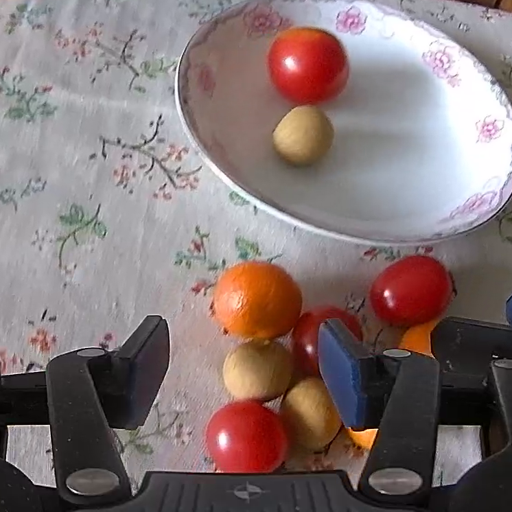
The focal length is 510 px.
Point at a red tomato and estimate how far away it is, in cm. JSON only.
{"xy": [307, 62], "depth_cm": 25.2}
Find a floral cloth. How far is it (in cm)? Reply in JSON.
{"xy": [14, 198], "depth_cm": 22.7}
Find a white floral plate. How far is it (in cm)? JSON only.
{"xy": [425, 158], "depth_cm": 26.7}
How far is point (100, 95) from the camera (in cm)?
27.5
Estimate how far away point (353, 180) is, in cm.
25.1
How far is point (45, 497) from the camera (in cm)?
5.7
